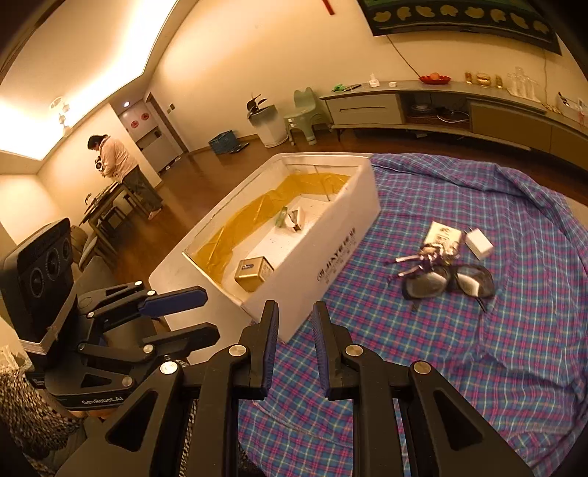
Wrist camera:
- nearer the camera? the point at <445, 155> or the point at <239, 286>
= point at <239, 286>
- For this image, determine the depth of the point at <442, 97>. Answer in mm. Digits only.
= 1073
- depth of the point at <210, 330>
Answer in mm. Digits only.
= 130
